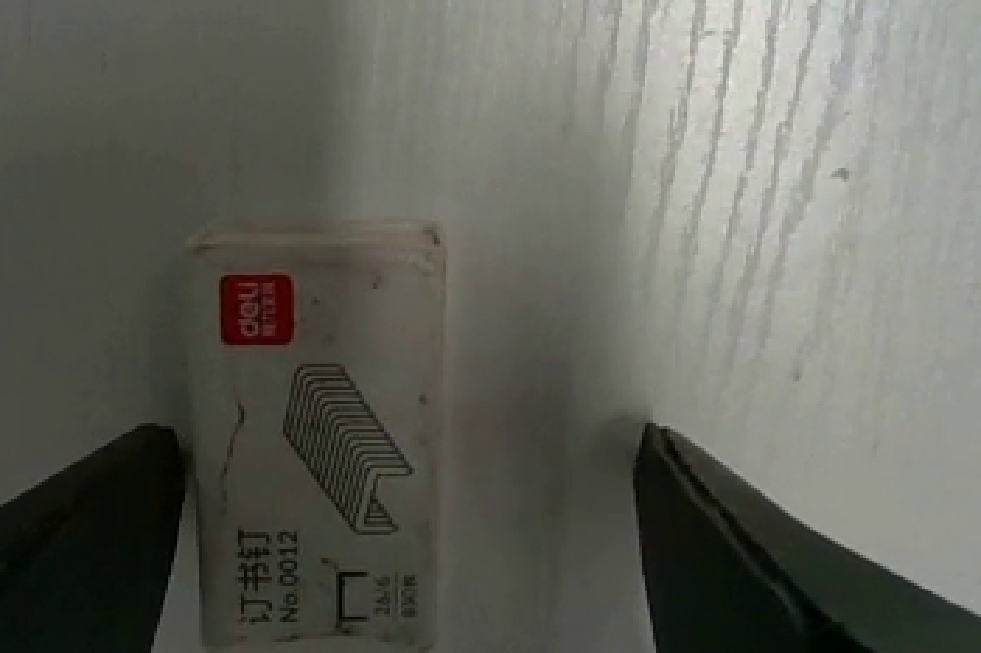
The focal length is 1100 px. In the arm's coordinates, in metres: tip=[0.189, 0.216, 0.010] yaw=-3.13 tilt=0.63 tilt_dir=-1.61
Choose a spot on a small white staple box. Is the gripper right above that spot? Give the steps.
Small white staple box: at (318, 326)
Spot straight below the gripper: (405, 449)
Gap right in the image ≈ -0.011 m
Gap up in the image ≈ 0.021 m
Image right, in the arm's axes = (cos(yaw), sin(yaw)) = (cos(-3.13), sin(-3.13)) = (-1.000, -0.012)
Image up, in the arm's axes = (-sin(yaw), cos(yaw)) = (0.012, -1.000)
Move = gap right × image right + gap up × image up = -0.011 × (-1.000, -0.012) + 0.021 × (0.012, -1.000) = (0.011, -0.021) m
Goal = tip + move = (0.189, 0.216) + (0.011, -0.021) = (0.200, 0.195) m
Length of the move = √(0.011² + (-0.021)²) = 0.024 m
Lined up (within 0.02 m)? 0.024 ≥ 0.02, so no
